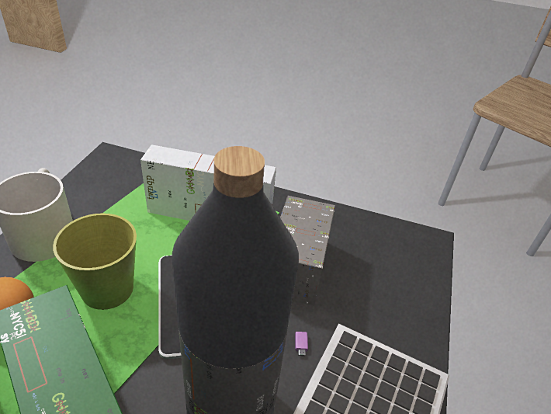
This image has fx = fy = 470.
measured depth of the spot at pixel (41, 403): 40 cm
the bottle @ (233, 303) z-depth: 30 cm
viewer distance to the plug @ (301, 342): 54 cm
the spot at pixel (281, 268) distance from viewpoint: 31 cm
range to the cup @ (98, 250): 58 cm
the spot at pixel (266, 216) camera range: 29 cm
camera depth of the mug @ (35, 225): 57 cm
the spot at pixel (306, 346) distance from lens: 54 cm
